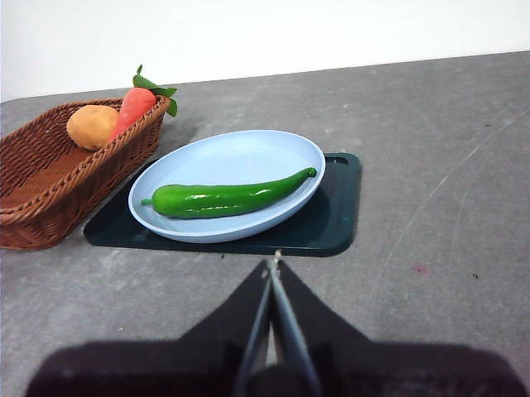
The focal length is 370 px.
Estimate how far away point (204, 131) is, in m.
0.56
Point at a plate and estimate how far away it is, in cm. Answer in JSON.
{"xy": [251, 156], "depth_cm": 43.6}
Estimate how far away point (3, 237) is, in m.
0.35
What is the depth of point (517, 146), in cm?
38.5
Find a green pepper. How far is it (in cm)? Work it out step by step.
Pixel: (186, 202)
Edge pixels: (153, 206), (297, 188)
Size in pixels = sqrt((297 - 153)**2 + (206 - 188)**2) = 145 px
True size ~ 13.7 cm
Depth = focal length * true size / size in pixels = 370 * 13.7 / 145 = 35.0 cm
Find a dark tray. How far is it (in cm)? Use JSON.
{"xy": [320, 231], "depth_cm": 32.1}
